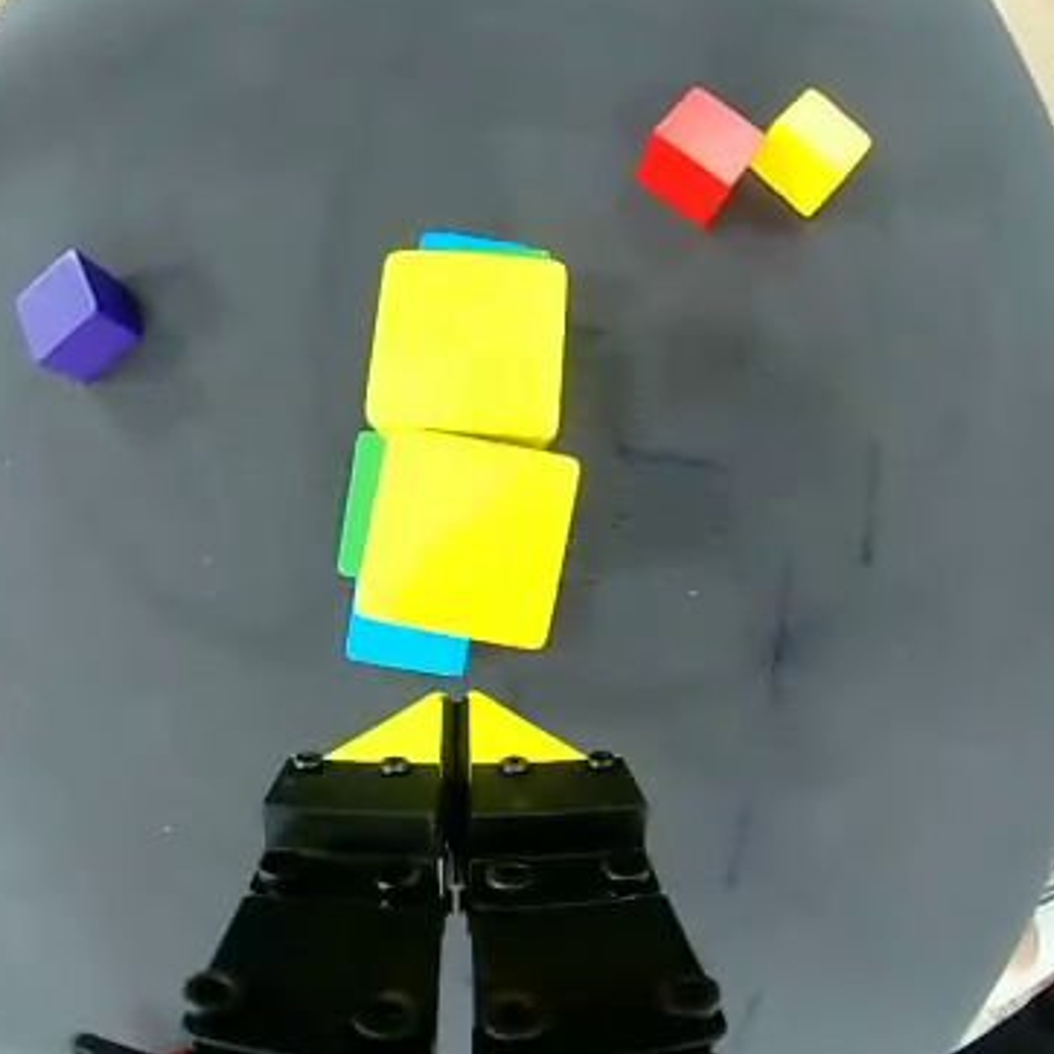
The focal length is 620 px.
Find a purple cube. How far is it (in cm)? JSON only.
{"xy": [82, 321], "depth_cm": 16.0}
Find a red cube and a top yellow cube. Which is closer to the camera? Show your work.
Red cube: pixel (703, 147), depth ≈ 16.5 cm
Top yellow cube: pixel (470, 321), depth ≈ 9.4 cm
Depths: 9.4 < 16.5
Answer: top yellow cube
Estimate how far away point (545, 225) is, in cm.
19.1
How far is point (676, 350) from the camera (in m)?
0.18
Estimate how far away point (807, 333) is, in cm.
18.5
